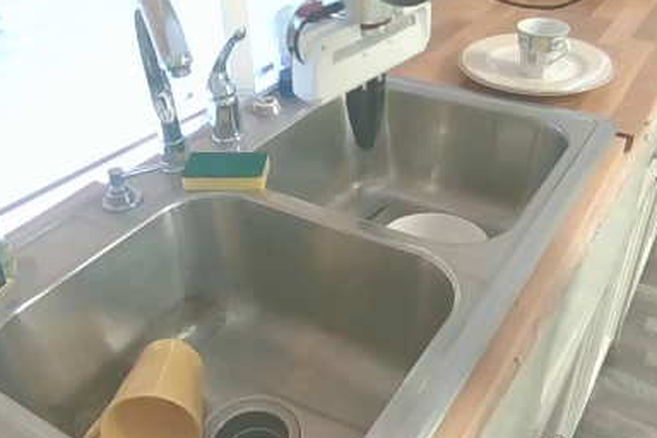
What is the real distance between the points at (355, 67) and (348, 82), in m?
0.02
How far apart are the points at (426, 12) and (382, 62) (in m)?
0.08
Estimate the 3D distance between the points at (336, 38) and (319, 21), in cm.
2.4
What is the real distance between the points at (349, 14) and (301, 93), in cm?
9.5
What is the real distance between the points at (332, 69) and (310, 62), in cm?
3.1
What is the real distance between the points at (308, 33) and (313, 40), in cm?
1.0
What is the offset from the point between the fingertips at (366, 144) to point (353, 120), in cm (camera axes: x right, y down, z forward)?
-1.7, -2.7, -2.6
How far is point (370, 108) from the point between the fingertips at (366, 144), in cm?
5.6
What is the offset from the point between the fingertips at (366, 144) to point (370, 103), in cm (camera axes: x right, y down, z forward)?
0.3, -4.5, -4.4
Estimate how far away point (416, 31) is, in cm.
79.2
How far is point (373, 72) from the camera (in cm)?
76.2
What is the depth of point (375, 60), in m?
0.76
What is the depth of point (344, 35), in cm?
70.1
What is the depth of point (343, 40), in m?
0.70
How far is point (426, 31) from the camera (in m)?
0.80
